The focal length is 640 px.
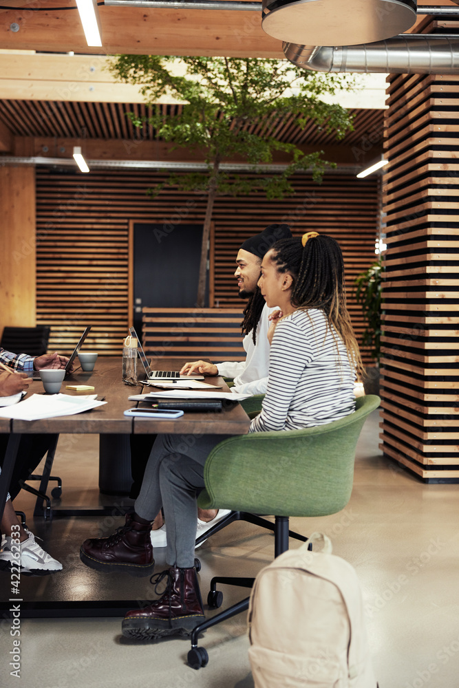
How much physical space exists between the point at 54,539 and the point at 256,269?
5.77 feet

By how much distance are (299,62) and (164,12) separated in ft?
4.64

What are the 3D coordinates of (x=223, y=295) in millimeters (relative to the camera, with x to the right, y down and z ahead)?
(-104, -818, 10781)

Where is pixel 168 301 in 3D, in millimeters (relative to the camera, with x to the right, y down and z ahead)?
(-1029, -711, 10742)

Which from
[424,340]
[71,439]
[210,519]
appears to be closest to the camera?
[210,519]

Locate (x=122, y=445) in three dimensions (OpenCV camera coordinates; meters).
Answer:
(-0.65, 0.61, 3.84)

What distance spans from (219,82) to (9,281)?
462 cm

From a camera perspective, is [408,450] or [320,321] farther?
[408,450]

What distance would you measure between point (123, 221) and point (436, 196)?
6.90 m

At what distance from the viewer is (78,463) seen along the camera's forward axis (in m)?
5.10

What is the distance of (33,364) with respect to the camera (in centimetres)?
327

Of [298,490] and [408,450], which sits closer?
[298,490]

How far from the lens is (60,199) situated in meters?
10.5

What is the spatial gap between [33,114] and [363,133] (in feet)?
16.2

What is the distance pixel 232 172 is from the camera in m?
10.5

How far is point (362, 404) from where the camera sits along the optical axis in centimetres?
237

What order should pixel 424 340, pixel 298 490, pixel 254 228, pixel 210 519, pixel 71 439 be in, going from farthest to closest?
pixel 254 228 → pixel 71 439 → pixel 424 340 → pixel 210 519 → pixel 298 490

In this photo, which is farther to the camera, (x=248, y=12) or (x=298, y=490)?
(x=248, y=12)

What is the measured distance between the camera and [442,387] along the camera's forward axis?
464 centimetres

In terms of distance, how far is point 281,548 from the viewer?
221 centimetres

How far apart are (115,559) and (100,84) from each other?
6.92 meters

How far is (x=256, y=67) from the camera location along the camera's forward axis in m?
6.41

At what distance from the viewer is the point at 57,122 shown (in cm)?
944
